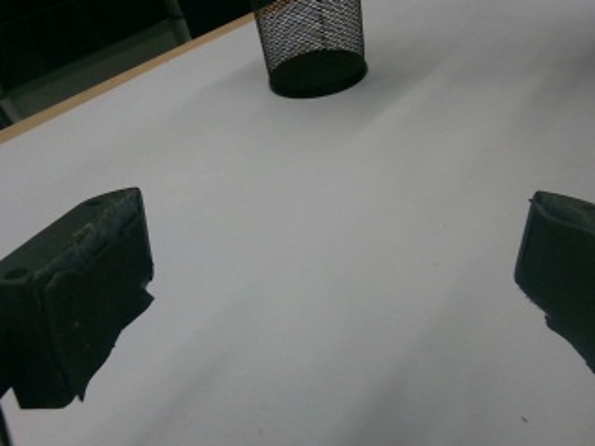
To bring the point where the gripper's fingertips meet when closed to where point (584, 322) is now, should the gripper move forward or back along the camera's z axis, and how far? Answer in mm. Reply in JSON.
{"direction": "back", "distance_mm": 39}

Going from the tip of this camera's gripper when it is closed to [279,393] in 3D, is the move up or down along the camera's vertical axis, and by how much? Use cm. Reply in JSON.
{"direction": "down", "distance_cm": 5.9}

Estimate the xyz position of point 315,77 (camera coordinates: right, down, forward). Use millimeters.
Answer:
(14, -115, 318)

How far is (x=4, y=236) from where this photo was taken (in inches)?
9.88

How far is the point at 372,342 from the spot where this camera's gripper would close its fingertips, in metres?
0.06

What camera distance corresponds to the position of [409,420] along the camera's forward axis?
0.425ft

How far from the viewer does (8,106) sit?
135.6 centimetres

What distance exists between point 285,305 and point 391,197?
84mm

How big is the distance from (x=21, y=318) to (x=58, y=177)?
0.893 ft

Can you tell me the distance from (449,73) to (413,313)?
0.23 m

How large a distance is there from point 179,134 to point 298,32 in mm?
117

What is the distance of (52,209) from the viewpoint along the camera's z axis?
26.5 cm

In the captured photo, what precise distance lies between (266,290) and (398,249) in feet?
0.21

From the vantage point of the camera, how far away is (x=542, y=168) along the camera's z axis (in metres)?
0.21

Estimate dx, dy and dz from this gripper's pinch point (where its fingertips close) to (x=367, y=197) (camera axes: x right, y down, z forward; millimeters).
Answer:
(26, -16, 106)

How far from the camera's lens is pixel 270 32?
11.78 inches

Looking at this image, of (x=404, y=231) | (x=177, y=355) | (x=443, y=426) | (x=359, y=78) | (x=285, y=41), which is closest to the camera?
(x=443, y=426)

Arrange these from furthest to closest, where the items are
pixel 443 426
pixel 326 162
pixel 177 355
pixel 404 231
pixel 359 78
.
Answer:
1. pixel 359 78
2. pixel 326 162
3. pixel 404 231
4. pixel 177 355
5. pixel 443 426

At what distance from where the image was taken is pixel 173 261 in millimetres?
207

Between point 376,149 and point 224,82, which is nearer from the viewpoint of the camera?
point 376,149

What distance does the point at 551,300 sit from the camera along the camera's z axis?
0.262 ft

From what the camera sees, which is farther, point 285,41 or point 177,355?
point 285,41

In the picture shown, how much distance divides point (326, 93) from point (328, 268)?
17.8 cm

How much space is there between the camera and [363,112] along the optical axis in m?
0.29

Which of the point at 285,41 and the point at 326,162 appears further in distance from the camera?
the point at 285,41

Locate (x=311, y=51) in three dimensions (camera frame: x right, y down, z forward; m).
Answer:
(0.011, -0.130, 0.305)

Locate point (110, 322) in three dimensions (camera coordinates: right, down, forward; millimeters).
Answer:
(-35, 19, 77)
